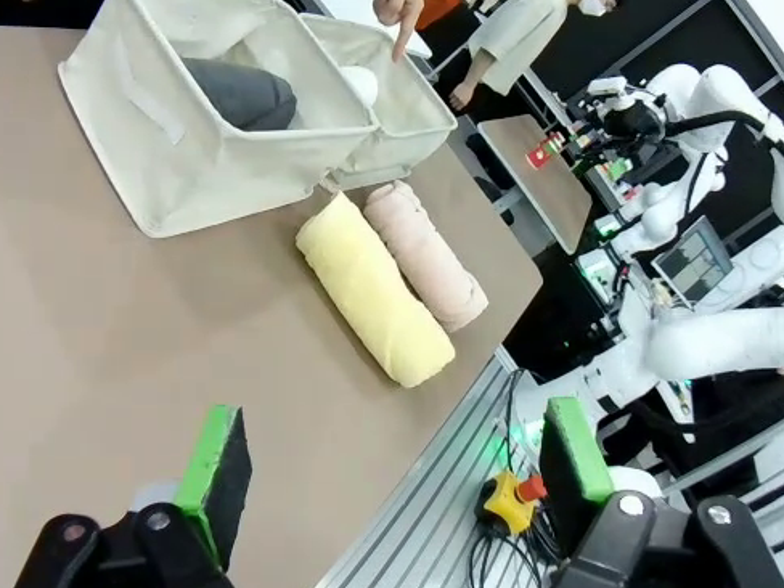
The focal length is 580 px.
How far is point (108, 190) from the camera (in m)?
0.476
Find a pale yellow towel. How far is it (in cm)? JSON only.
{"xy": [371, 289], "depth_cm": 60.5}
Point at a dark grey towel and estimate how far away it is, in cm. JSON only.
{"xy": [248, 93], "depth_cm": 60.5}
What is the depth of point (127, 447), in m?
0.362
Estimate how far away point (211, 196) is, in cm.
50.2
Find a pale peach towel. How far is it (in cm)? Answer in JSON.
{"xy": [426, 253], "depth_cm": 75.4}
